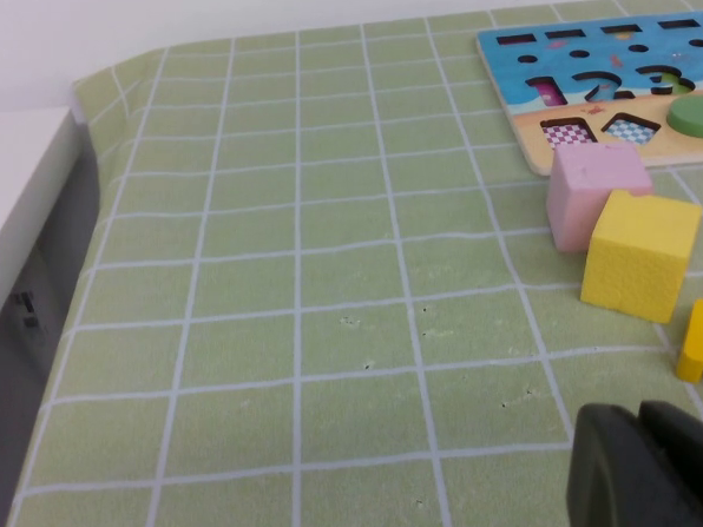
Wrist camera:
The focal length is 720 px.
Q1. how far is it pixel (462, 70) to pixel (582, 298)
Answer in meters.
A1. 0.246m

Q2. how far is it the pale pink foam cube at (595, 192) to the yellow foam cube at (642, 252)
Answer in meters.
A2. 0.042m

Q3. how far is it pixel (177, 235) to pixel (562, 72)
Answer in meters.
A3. 0.275m

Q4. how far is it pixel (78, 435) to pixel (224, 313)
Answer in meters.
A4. 0.080m

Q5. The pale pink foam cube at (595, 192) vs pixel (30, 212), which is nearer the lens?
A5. The pale pink foam cube at (595, 192)

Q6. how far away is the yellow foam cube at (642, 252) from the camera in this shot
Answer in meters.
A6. 0.279m

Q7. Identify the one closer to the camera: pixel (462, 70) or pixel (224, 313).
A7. Pixel (224, 313)

